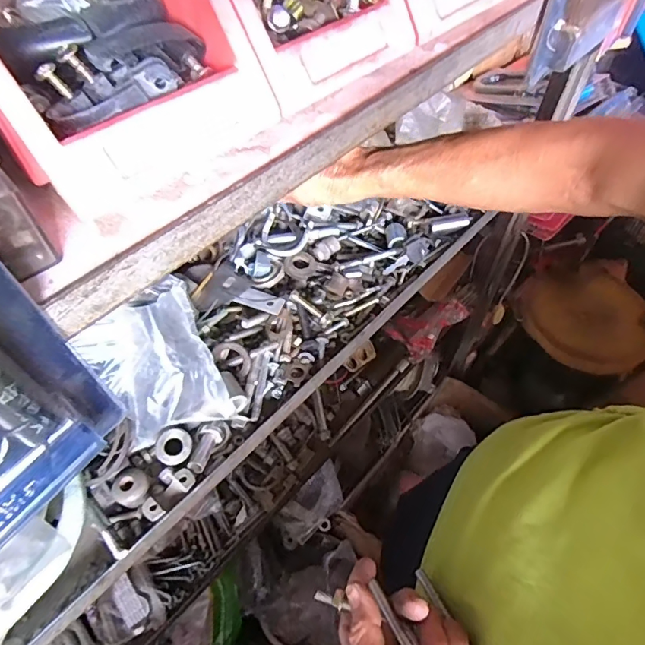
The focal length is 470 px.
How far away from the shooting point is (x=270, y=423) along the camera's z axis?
0.443 metres

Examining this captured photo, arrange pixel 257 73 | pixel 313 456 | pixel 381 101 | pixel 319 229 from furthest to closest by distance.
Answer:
pixel 313 456 → pixel 319 229 → pixel 381 101 → pixel 257 73

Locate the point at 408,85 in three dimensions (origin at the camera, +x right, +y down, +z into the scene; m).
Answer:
(0.055, -0.151, 0.291)

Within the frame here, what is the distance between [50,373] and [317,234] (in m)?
0.392

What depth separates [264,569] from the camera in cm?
81.5

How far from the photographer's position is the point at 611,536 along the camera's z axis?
28.4cm

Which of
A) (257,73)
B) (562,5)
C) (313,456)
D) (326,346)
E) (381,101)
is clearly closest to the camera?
(257,73)

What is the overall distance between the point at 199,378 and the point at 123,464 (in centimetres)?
9.6

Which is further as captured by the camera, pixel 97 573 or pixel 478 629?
pixel 97 573

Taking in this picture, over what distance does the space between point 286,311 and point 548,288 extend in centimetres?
73.8

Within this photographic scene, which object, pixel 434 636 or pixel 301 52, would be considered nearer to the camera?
pixel 301 52

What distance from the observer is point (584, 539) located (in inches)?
11.59

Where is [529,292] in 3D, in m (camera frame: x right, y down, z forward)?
(0.456, -0.066, 1.006)

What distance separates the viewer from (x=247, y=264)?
0.526 m

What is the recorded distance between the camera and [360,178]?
0.399 m

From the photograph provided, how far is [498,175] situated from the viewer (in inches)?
13.36

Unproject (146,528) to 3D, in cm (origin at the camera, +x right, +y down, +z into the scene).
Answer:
(-14.1, 16.4, 38.8)

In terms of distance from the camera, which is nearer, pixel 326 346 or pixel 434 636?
pixel 434 636

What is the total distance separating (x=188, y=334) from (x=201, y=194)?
208 mm

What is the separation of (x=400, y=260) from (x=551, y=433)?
0.263 meters

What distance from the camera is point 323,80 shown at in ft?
0.782

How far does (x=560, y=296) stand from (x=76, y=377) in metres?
1.009

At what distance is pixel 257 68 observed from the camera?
218mm
